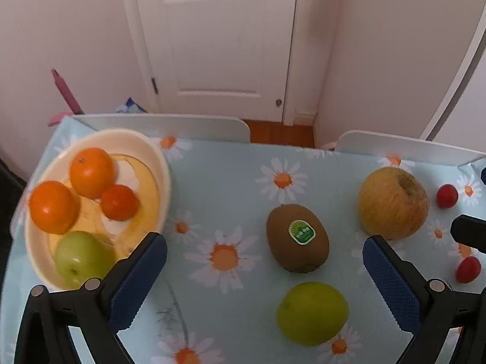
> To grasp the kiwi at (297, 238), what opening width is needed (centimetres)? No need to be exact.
Something like 5 centimetres.
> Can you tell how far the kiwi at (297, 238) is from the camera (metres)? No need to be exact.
Somewhere near 0.17 metres.
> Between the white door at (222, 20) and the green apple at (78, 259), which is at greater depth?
The more distant is the white door.
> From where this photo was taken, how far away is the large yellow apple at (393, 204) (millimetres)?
Its depth is about 171 millimetres.
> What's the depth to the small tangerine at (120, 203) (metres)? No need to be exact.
Roughly 0.19 metres.
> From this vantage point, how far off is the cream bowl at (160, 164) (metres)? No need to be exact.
Close to 0.22 metres.
